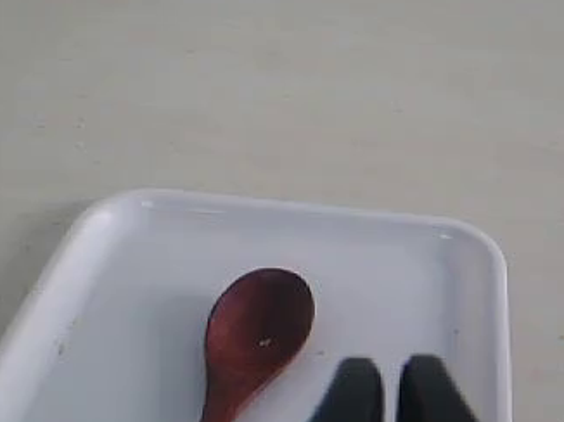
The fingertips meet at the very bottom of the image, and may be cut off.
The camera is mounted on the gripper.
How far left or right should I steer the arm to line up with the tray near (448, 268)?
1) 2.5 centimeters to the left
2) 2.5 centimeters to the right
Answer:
2
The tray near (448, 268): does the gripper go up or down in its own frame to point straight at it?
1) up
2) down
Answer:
2
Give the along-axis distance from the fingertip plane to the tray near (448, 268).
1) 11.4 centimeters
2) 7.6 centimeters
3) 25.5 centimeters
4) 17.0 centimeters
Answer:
3
